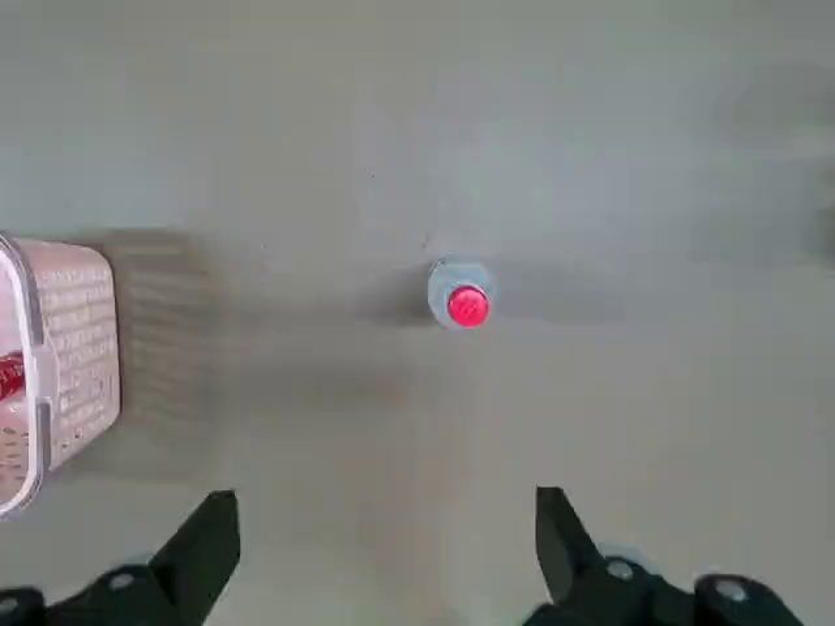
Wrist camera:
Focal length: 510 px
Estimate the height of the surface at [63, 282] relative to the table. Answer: It's 11.3 cm up.
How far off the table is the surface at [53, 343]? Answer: Its height is 13.8 cm.
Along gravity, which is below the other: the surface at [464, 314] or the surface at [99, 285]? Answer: It's the surface at [99, 285].
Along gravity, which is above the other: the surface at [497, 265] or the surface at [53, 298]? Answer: The surface at [53, 298] is higher.
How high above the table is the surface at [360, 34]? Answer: It's 0.0 cm up.
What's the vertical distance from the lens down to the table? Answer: The camera is at 61.1 cm.
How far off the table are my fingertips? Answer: The tips are 46.5 cm up.
